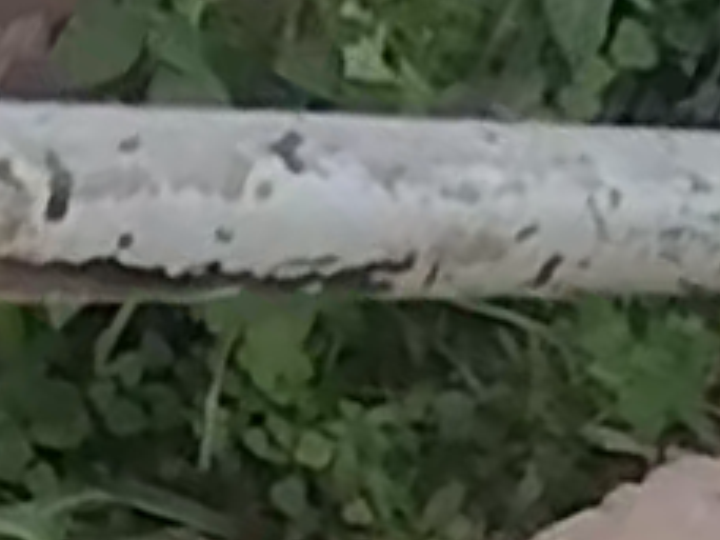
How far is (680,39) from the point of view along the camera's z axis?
2056mm

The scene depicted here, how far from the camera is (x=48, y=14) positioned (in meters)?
1.783

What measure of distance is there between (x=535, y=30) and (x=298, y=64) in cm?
37.1

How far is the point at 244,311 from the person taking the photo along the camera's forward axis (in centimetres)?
192.7

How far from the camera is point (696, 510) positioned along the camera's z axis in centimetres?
163.0

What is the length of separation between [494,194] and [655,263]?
0.039 metres

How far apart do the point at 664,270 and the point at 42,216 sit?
12.1cm

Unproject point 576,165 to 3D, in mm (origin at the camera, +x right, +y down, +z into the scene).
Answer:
(37, -18, 332)

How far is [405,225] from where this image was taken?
1.022 feet

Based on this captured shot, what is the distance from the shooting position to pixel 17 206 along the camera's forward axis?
0.275 m

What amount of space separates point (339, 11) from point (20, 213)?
1278 mm

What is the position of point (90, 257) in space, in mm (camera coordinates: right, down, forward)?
(-40, -2, 284)

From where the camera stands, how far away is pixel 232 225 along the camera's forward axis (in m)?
0.294

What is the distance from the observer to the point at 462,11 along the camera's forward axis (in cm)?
183.6

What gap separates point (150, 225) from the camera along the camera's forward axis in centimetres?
28.7

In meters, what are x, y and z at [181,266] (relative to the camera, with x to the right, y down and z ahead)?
(-0.027, 0.000, 0.293)
